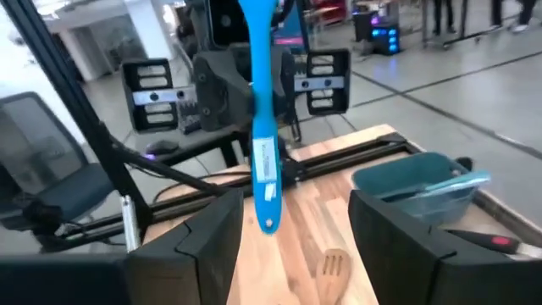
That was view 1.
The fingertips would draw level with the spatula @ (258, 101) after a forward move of 6.5 cm.
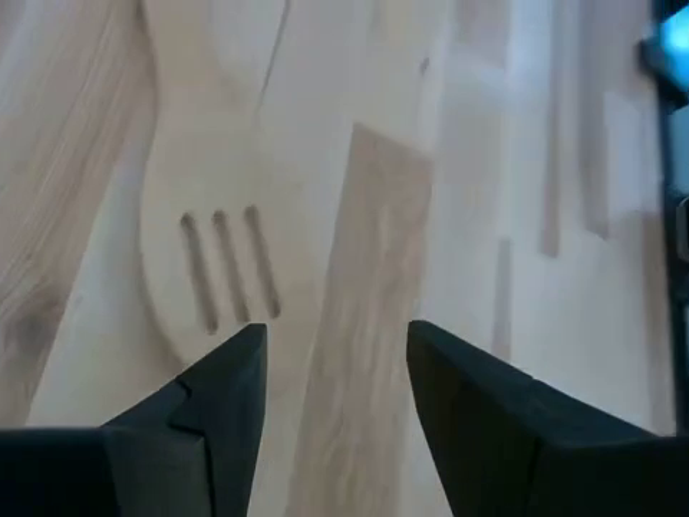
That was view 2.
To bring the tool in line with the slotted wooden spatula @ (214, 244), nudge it left.
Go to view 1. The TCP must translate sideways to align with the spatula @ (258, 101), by 1.8 cm to the left.
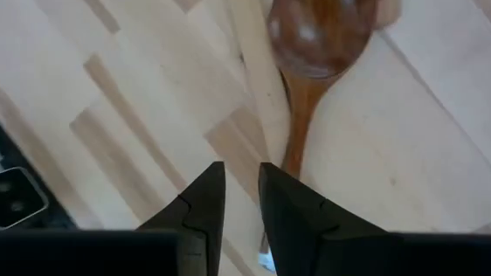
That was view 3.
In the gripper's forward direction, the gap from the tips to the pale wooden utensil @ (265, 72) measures 9.5 cm.
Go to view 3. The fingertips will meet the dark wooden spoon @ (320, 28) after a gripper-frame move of 4.5 cm to the right, 5.1 cm up and 6.5 cm forward.
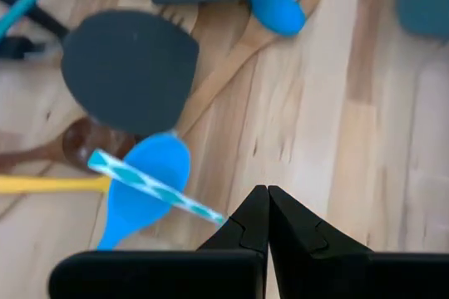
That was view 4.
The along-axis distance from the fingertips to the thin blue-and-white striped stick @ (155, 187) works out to 9.9 cm.
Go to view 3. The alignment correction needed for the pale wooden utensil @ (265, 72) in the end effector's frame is 2.2 cm to the right and 2.2 cm up.
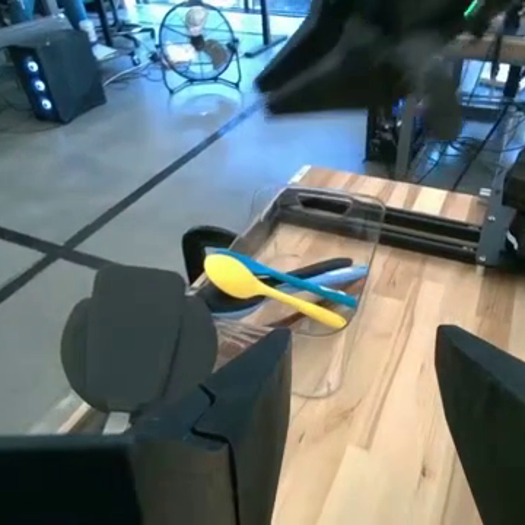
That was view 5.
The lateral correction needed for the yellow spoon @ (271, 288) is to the left.
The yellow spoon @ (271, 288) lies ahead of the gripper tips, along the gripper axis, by 35.9 cm.
